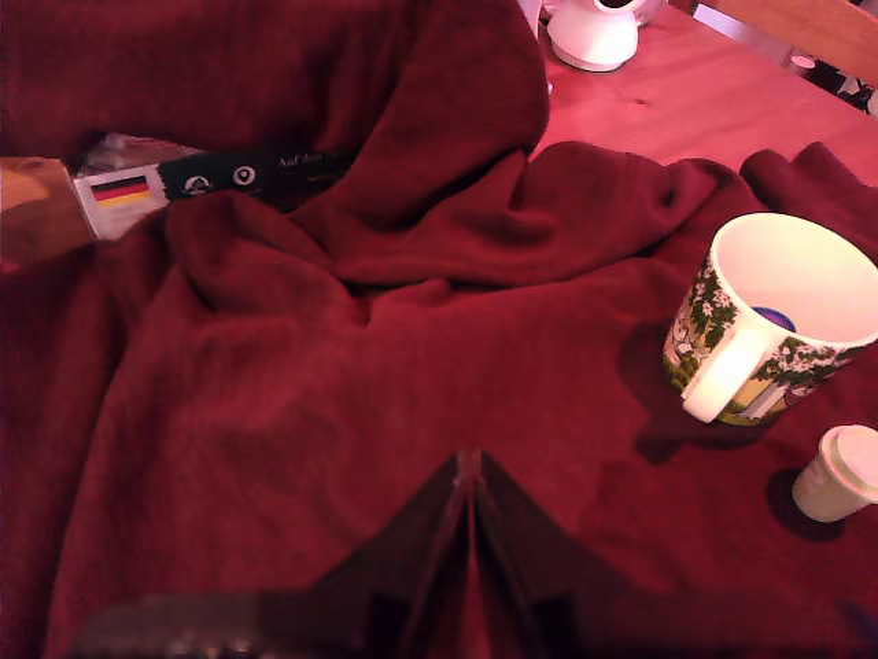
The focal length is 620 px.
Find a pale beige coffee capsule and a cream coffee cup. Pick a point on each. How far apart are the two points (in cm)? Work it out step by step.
Pale beige coffee capsule: pixel (840, 474), depth: about 26.9 cm
Cream coffee cup: pixel (707, 313), depth: about 29.4 cm
Gap in the image plane: about 8.4 cm
Depth gap = 29.4 - 26.9 = 2.5 cm
Total distance = sqrt(gap in the image plane^2 + depth gap^2) = sqrt(8.4^2 + 2.5^2) = 8.8 cm
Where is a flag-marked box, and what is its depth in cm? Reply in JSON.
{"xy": [122, 190], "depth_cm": 32.6}
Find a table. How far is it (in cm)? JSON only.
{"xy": [317, 411], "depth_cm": 29.5}
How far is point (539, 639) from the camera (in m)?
0.064
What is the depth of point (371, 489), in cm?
27.3
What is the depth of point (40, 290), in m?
0.305
